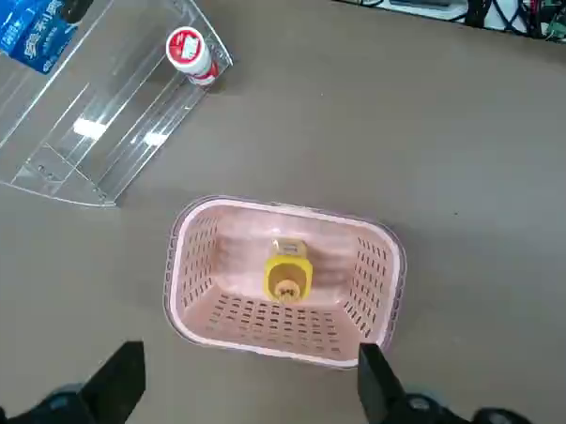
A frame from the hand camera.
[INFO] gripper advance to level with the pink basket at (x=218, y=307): 0.407 metres
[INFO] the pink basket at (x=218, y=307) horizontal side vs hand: Left
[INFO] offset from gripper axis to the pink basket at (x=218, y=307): Left by 0.085 metres, down by 0.124 metres
